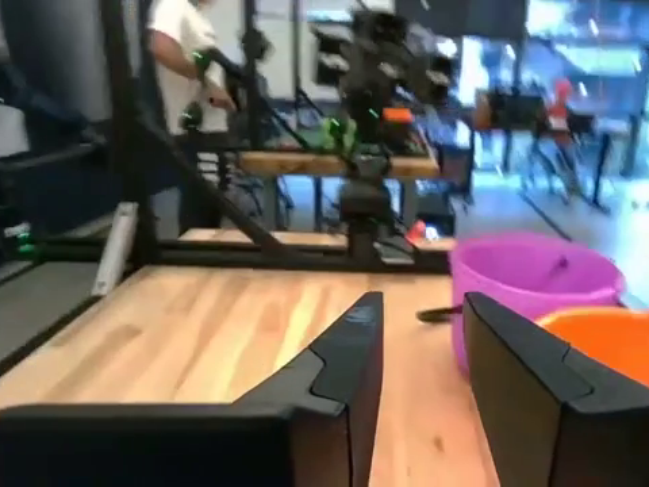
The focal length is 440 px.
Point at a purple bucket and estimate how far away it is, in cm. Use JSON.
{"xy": [538, 272], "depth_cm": 54.1}
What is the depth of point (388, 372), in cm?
48.7
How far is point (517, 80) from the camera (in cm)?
440.3
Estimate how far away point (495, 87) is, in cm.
443.5
